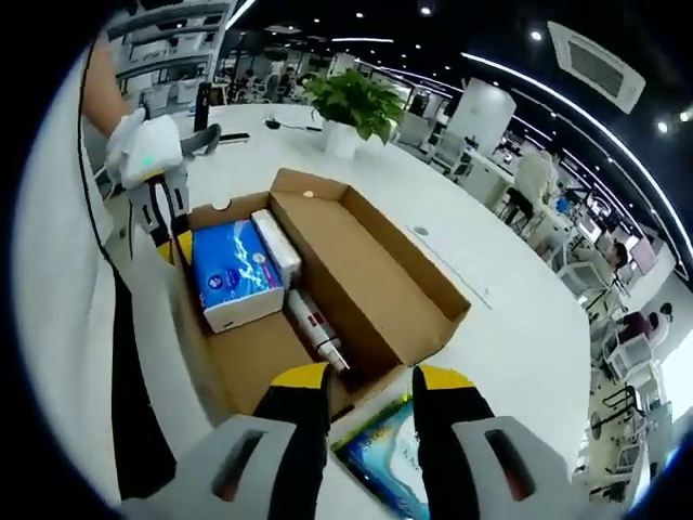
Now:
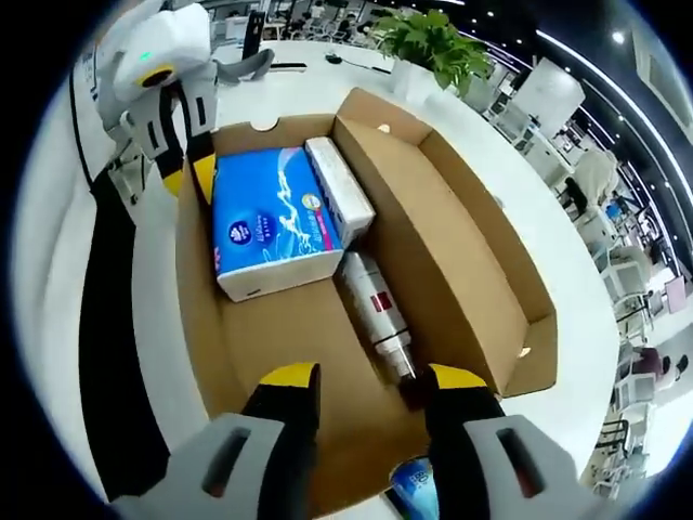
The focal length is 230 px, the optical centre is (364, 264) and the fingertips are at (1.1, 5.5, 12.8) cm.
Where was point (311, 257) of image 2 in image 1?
[263, 293]
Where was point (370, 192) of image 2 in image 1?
[297, 245]
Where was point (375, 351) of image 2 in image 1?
[317, 354]
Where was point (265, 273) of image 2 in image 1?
[235, 307]
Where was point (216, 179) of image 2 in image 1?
[193, 247]
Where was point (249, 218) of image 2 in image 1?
[220, 272]
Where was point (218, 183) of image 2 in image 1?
[195, 250]
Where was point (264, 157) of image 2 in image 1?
[224, 229]
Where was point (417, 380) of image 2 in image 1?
[350, 371]
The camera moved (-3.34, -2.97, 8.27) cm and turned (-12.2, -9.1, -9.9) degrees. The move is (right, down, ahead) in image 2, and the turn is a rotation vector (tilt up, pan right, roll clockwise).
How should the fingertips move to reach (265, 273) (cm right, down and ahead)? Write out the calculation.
Same point in image 1: (235, 307)
Lens distortion: too large to triangulate
Estimated depth ≈ 15.3 cm
Right of the camera ≈ -7.1 cm
Down from the camera ≈ 0.6 cm
Offset = (right, down, depth) − fingertips = (-7.1, 0.6, 15.3) − (1.1, 5.5, 12.8) = (-8.2, -4.9, 2.5) cm
Would closing now pinch that exact spot? no
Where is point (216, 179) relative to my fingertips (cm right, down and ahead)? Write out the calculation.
Same point in image 1: (193, 247)
Lens distortion: too large to triangulate
Estimated depth ≈ 16.3 cm
Right of the camera ≈ -13.3 cm
Down from the camera ≈ -7.7 cm
Offset = (right, down, depth) − fingertips = (-13.3, -7.7, 16.3) − (1.1, 5.5, 12.8) = (-14.4, -13.2, 3.5) cm
Would closing now pinch that exact spot? no
